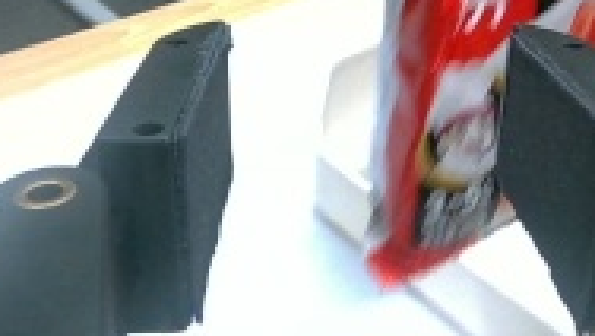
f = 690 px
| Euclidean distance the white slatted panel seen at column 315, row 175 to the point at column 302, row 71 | Not in view. |
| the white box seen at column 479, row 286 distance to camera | 31.9 cm. |
